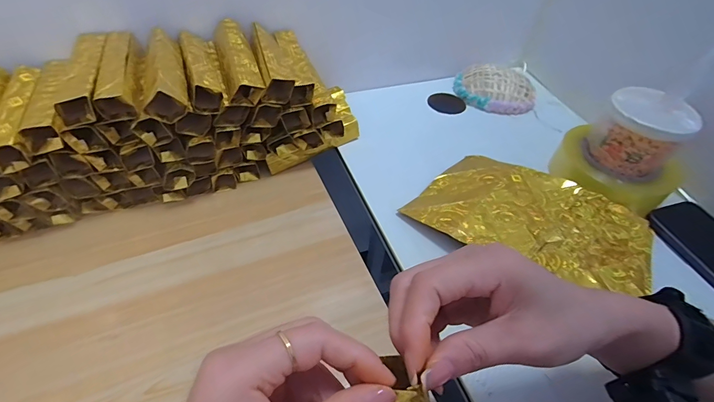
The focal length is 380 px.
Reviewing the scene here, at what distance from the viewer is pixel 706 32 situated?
1.251ft

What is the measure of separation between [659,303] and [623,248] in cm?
17.5

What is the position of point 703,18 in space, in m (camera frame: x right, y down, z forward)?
(0.316, -0.167, 0.364)

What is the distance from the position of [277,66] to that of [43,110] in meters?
0.223

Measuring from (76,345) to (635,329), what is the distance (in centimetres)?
41.8

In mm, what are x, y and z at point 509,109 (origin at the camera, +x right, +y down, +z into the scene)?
(230, -139, 587)

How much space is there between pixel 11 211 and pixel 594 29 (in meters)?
0.719

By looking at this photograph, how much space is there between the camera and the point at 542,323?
0.182 meters

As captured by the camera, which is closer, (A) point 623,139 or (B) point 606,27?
(A) point 623,139

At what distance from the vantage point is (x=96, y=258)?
1.230 ft

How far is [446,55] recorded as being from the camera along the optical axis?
0.824 meters

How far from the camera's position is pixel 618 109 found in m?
0.417

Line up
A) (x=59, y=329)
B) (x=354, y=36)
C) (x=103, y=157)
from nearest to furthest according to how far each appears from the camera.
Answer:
(x=59, y=329), (x=103, y=157), (x=354, y=36)

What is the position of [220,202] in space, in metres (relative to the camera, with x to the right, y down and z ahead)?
(-0.161, 0.001, 0.437)

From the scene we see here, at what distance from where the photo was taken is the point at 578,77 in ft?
2.035

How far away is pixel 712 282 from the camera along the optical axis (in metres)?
0.397

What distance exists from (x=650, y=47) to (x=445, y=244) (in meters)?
0.345

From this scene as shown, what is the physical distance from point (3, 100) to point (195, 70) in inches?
7.33

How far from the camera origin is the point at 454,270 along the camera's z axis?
0.179m

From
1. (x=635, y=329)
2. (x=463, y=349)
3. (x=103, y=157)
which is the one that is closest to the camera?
(x=463, y=349)

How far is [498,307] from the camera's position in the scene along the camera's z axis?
0.186 m

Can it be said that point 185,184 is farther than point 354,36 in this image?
No
